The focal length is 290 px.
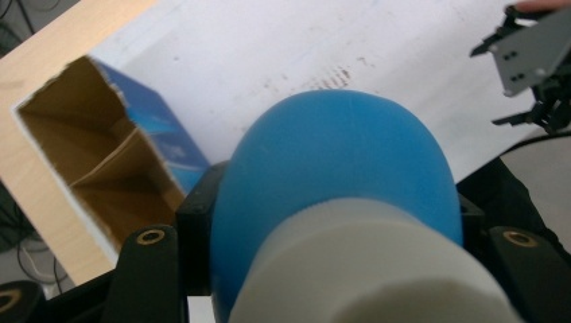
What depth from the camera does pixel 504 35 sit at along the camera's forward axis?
1.043ft

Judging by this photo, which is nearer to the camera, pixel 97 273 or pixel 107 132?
pixel 107 132

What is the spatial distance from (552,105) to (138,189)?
51.1cm

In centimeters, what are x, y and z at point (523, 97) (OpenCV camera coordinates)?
(36.8, -10.0, 44.9)

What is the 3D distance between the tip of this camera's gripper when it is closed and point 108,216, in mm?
300

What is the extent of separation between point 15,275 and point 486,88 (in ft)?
5.486

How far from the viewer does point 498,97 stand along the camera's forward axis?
0.451m

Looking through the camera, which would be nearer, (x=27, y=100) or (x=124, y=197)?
(x=27, y=100)

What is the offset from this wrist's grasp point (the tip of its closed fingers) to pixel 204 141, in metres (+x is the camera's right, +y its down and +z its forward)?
(-0.139, -0.039, 0.350)

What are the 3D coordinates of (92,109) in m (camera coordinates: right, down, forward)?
(-0.264, -0.071, 0.395)

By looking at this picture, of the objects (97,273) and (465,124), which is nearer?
(465,124)

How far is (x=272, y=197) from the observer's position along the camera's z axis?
0.257 ft

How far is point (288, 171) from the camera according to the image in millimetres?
80

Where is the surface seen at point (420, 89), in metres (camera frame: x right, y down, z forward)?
(0.211, -0.113, 0.455)

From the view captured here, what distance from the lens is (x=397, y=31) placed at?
0.454 meters

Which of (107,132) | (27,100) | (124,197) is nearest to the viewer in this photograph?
(27,100)

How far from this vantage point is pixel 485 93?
1.482 feet

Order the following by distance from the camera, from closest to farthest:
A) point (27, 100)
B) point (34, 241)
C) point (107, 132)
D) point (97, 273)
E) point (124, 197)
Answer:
point (27, 100), point (124, 197), point (107, 132), point (97, 273), point (34, 241)

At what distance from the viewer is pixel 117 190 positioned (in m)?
0.371

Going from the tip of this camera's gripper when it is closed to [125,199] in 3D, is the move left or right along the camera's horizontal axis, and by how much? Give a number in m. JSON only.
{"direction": "left", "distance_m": 0.215}

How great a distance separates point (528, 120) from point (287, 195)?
0.378m

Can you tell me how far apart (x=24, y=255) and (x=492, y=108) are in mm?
1606

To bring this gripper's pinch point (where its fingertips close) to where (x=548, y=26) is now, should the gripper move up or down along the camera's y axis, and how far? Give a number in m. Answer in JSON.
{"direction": "up", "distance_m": 0.126}

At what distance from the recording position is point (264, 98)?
0.460 meters

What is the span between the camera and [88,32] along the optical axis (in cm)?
47.9

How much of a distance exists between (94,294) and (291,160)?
0.203 feet

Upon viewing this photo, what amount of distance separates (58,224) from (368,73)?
570 millimetres
